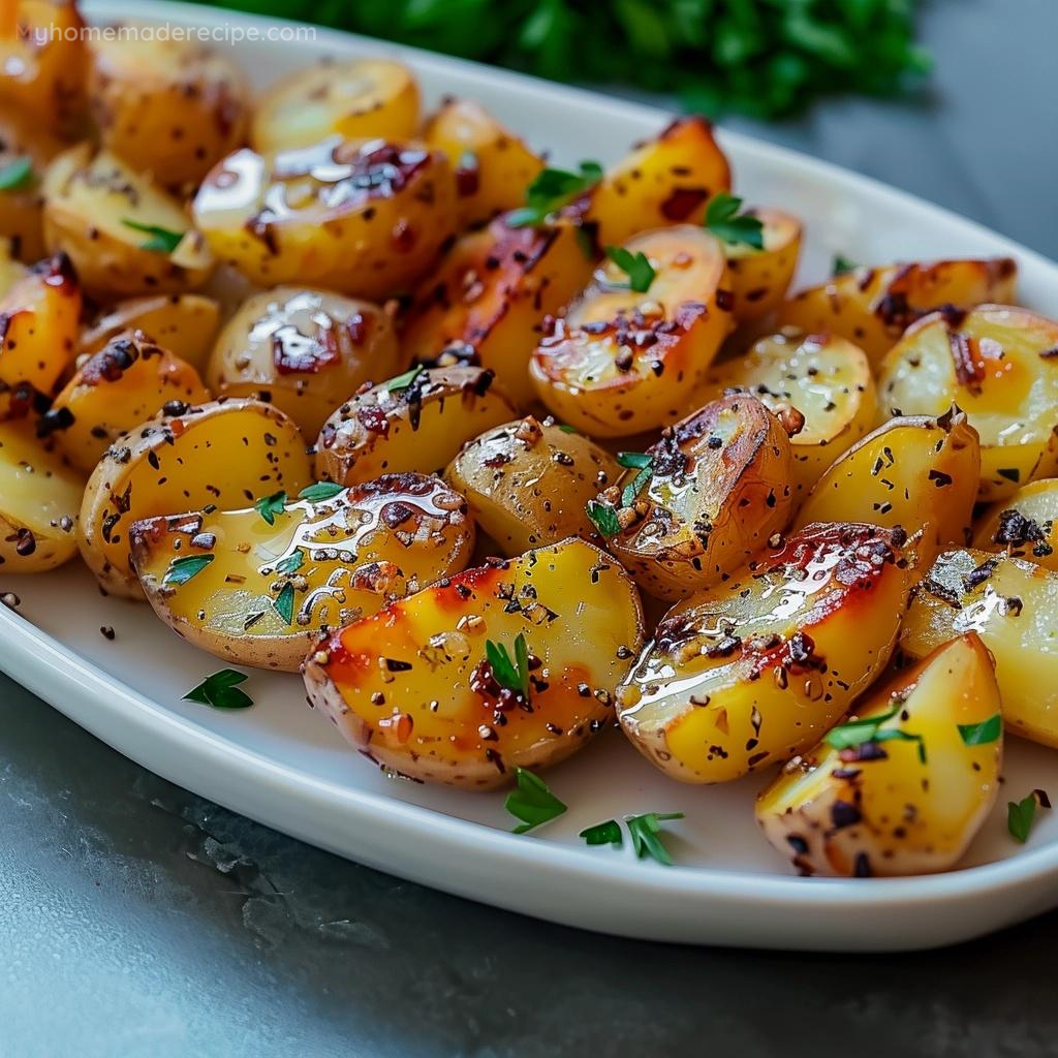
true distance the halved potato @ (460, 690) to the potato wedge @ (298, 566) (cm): 3.5
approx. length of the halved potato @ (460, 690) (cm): 4.8
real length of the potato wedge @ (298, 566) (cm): 5.1
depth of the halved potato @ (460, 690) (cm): 29.5
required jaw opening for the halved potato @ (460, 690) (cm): 2.9
